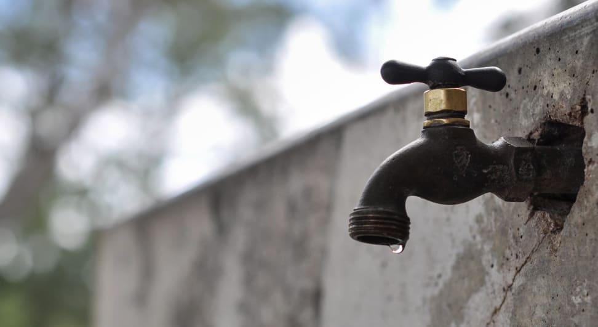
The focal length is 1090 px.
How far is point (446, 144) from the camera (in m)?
0.494
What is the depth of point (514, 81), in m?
0.566
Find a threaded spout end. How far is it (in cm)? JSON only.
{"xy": [379, 226], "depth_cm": 47.3}
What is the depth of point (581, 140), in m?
0.522
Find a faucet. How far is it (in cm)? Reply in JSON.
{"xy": [456, 158], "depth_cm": 49.1}
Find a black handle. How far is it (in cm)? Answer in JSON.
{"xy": [444, 75], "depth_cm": 49.9}
